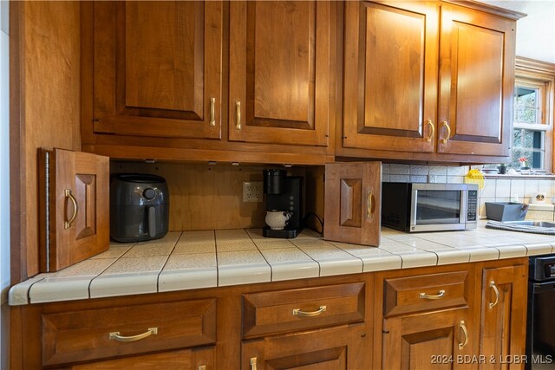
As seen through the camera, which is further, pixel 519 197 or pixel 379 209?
pixel 519 197

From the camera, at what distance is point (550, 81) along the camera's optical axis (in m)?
2.07

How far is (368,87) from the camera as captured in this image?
113cm

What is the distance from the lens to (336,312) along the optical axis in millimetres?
837

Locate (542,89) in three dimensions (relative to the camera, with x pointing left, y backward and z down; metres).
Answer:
(-2.31, -2.09, -0.83)

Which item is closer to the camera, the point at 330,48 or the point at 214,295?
the point at 214,295

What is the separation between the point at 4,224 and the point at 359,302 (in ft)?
3.49

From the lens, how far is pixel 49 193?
686mm

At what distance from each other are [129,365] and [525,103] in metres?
3.19

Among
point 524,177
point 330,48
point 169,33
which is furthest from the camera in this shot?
point 524,177

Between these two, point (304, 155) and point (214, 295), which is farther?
point (304, 155)

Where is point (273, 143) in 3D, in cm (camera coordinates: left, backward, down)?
(2, -102, -18)

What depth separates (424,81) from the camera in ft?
4.00

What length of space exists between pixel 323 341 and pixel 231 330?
324 millimetres

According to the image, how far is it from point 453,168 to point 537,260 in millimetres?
853

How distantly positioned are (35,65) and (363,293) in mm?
1240

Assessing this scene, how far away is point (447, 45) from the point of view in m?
1.26

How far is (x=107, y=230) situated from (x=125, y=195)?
0.15m

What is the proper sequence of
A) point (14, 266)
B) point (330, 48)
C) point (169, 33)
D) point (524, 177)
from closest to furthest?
point (14, 266)
point (169, 33)
point (330, 48)
point (524, 177)

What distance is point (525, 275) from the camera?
107 cm

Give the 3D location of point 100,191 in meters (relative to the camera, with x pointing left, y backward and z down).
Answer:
(0.64, -0.87, 0.02)

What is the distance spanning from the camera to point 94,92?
0.86m

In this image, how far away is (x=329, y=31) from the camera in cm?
107
